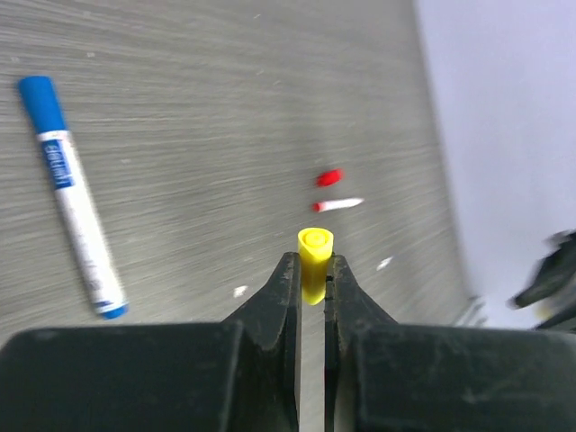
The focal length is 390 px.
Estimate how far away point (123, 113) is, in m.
0.261
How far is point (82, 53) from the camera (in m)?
0.245
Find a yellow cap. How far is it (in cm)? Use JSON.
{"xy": [316, 238], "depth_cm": 13.4}
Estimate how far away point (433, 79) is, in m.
0.719
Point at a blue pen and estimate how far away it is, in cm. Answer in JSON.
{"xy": [35, 85], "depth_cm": 21.2}
